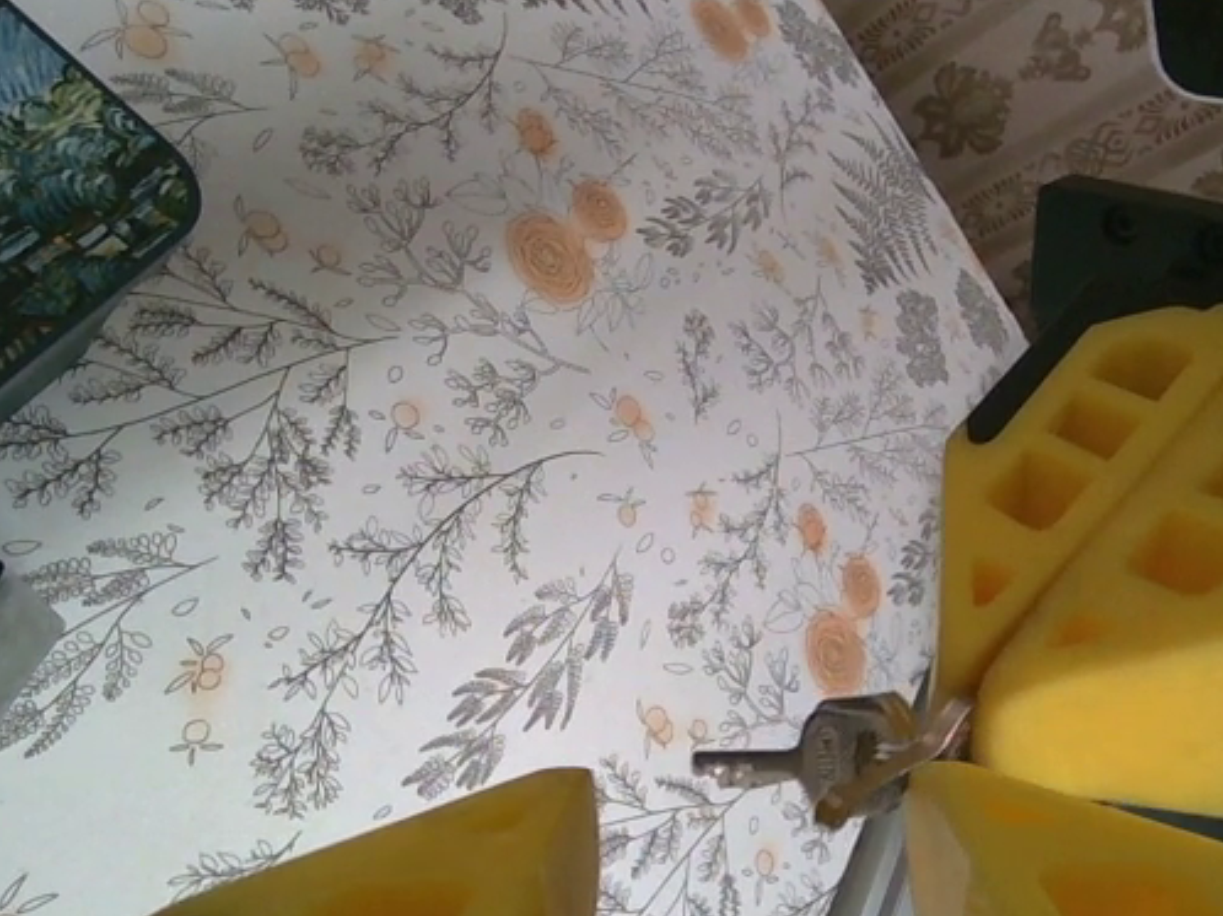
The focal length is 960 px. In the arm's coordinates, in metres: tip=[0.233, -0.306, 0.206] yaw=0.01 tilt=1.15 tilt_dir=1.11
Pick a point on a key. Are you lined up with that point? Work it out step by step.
Key: at (846, 735)
Where the gripper would land if lowered vertically: (161, 905)
Gap right in the image ≈ 0.021 m
Gap up in the image ≈ 0.011 m
Image right, in the arm's axes = (cos(yaw), sin(yaw)) = (cos(0.01), sin(0.01)) = (1.000, 0.010)
Image up, in the arm's axes = (-sin(yaw), cos(yaw)) = (-0.010, 1.000)
Move = gap right * image right + gap up * image up = 0.021 * (1.000, 0.010) + 0.011 * (-0.010, 1.000) = (0.021, 0.011) m
New position = tip + move = (0.233, -0.306) + (0.021, 0.011) = (0.254, -0.295) m
Distance to move = sqrt(0.021^2 + 0.011^2) = 0.024 m
Lined up (within 0.02 m)? 0.024 >= 0.02, so no
